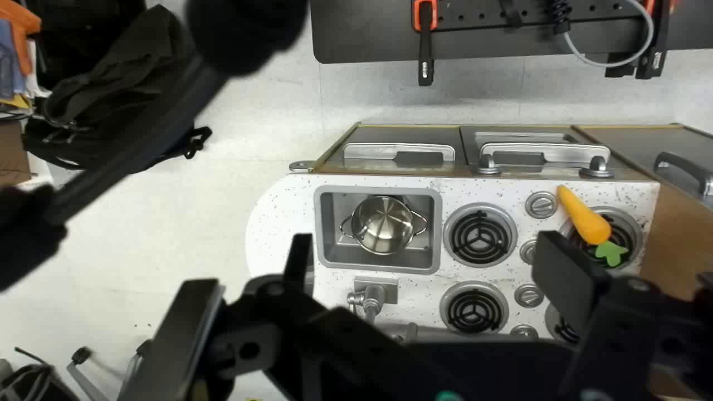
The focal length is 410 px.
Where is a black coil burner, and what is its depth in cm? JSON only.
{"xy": [476, 316], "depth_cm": 83.7}
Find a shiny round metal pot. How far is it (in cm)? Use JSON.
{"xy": [382, 218], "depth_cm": 85.3}
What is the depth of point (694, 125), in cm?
113.7
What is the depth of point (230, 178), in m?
1.55
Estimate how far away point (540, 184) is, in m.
0.73
